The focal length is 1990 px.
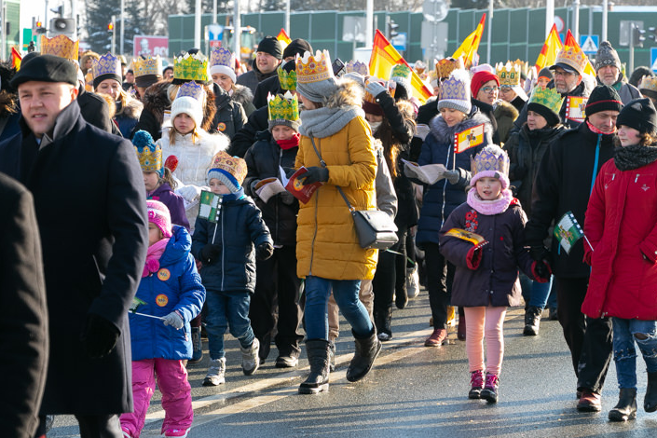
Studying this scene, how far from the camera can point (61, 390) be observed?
23.4 ft

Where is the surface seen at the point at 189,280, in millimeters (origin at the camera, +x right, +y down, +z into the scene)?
(-759, 339, 10879)

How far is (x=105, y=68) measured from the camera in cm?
1994

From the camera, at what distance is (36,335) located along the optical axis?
17.1 feet

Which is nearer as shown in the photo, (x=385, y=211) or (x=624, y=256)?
(x=624, y=256)

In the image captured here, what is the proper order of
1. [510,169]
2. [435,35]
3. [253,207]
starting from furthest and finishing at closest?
[435,35]
[510,169]
[253,207]

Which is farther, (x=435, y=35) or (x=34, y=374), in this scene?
(x=435, y=35)

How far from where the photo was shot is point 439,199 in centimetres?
1593

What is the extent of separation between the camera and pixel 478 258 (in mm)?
12667

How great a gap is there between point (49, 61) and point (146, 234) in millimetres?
721

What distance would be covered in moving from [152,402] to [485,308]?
2201 mm

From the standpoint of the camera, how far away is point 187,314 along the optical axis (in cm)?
1067

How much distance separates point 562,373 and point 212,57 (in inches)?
354

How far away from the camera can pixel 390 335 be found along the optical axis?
16.0 m

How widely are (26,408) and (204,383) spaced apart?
8.06 metres

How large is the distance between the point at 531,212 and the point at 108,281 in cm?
597

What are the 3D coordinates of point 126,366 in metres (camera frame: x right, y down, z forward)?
(-0.74, 0.54, 7.28)

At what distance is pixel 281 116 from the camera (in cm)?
1430

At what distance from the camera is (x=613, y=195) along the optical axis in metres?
11.5

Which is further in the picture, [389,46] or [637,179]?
[389,46]

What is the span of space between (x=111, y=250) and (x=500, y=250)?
5738mm

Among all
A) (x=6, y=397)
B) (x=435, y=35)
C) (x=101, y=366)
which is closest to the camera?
(x=6, y=397)

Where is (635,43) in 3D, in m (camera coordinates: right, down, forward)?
(10.21, -5.85, 66.43)
